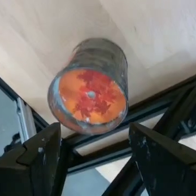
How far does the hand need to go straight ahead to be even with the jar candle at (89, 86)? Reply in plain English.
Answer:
Moving straight along its axis, the tool tip reaches the level of the jar candle at (89, 86) after 5.5 cm.
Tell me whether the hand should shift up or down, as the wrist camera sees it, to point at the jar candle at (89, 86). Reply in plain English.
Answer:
From the wrist cam's viewpoint, getting the tool on the jar candle at (89, 86) means going up.
